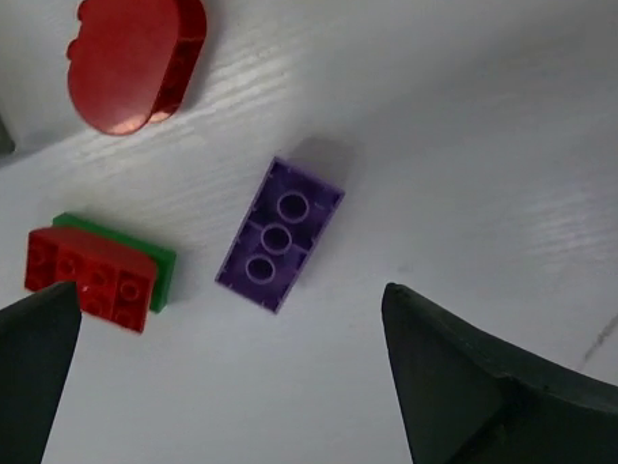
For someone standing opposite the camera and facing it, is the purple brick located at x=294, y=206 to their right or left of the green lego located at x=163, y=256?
left
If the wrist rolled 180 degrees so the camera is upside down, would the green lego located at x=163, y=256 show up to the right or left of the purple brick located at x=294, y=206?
right
